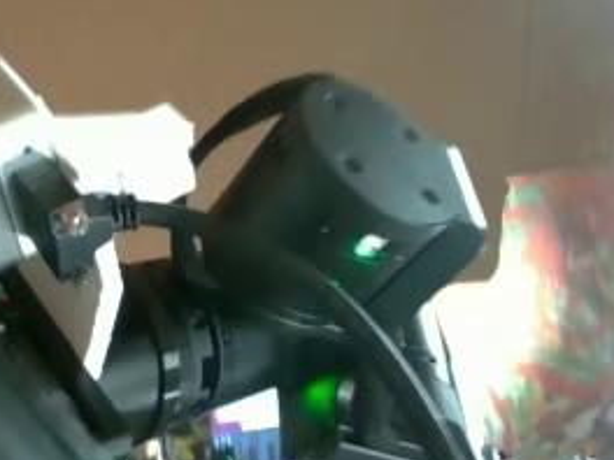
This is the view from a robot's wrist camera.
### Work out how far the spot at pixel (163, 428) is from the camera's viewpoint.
Approx. 22.6 centimeters.

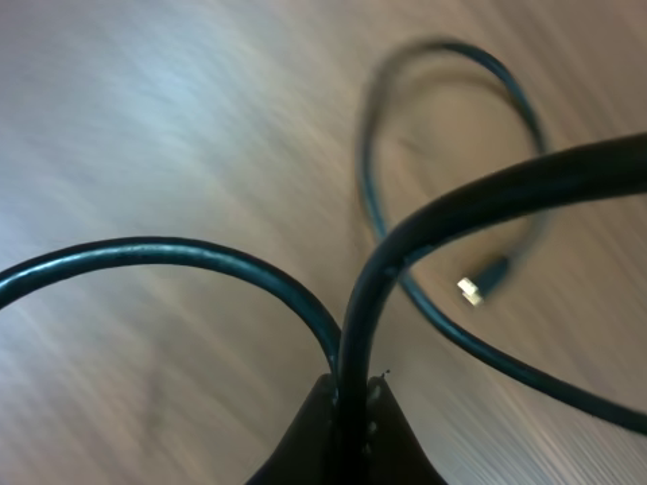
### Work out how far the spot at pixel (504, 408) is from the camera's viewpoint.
Approx. 21.6 centimeters.

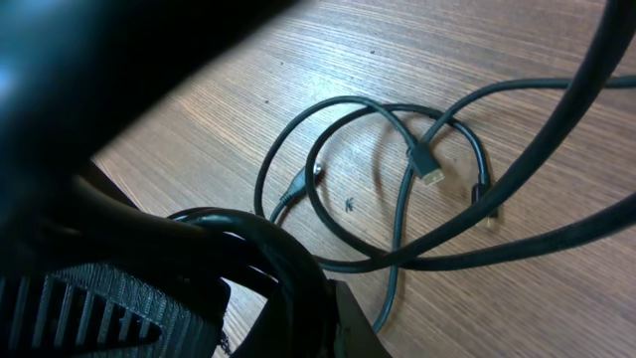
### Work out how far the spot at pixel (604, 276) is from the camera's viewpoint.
Approx. 17.7 centimeters.

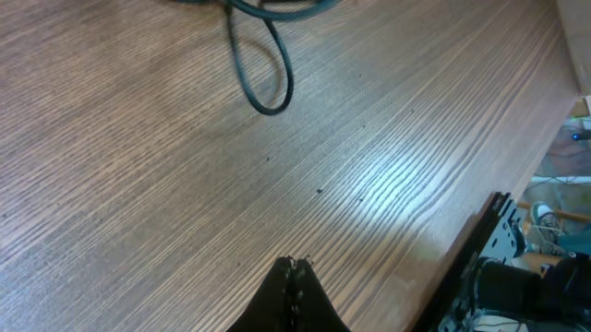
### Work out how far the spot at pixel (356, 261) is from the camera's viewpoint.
Approx. 32.9 centimeters.

